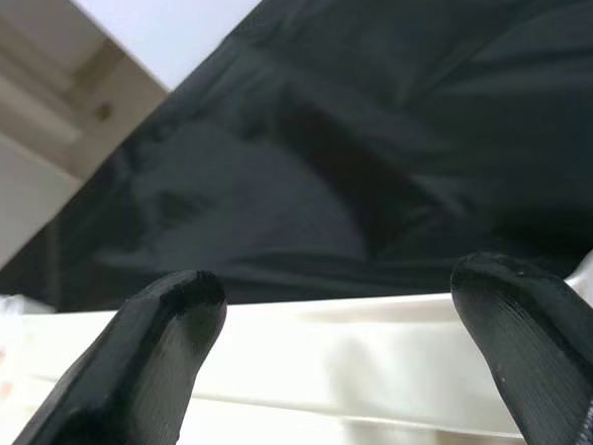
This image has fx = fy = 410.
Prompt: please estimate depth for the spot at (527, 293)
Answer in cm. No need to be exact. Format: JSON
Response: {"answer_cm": 7}

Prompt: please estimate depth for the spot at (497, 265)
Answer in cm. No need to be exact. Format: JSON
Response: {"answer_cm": 8}

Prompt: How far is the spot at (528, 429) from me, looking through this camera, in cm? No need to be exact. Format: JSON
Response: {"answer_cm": 7}

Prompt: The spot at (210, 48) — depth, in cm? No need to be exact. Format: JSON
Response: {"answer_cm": 55}

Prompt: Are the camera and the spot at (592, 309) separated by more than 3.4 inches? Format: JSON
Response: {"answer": false}

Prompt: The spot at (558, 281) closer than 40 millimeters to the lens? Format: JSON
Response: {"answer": false}

